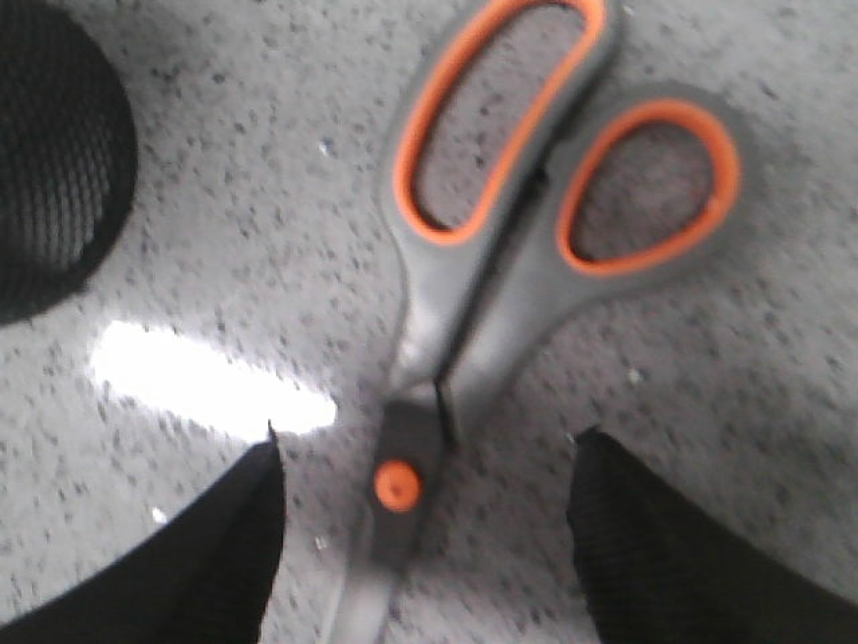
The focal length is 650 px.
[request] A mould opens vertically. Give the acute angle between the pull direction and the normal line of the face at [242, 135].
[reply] About 0°
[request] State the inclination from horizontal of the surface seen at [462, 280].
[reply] About 5°
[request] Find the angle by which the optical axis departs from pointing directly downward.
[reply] About 2°
